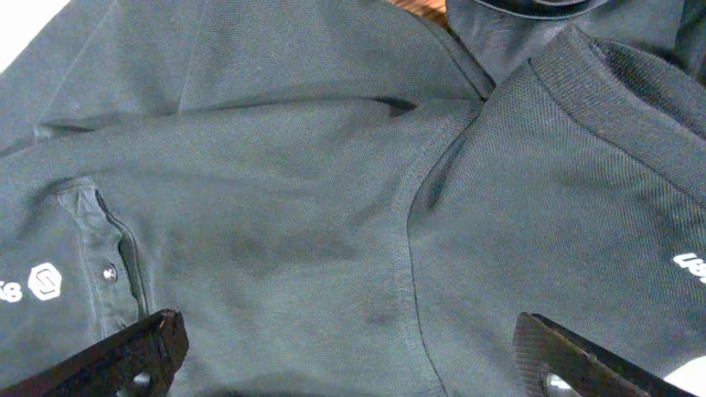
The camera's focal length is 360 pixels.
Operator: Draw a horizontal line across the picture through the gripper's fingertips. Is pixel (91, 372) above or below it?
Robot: Below
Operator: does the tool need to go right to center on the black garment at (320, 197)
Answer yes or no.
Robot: No
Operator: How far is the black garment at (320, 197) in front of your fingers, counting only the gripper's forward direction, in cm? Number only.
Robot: 9.7
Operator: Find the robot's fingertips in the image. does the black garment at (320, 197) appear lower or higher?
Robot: Higher
